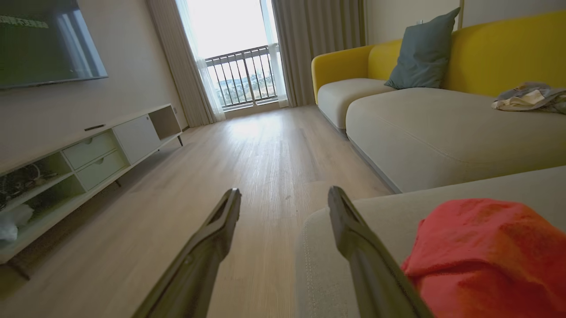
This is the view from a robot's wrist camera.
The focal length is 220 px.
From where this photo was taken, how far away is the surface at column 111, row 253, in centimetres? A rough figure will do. Approximately 103 centimetres.
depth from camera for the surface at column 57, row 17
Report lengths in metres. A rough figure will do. Depth: 1.52 metres.
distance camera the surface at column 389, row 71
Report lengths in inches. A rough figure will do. Estimated at 74 inches.
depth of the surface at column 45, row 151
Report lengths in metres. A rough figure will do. The depth is 1.16 metres.
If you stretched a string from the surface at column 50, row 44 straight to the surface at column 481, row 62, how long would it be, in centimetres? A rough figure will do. Around 264 centimetres, point to point.
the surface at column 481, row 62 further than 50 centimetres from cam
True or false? True.
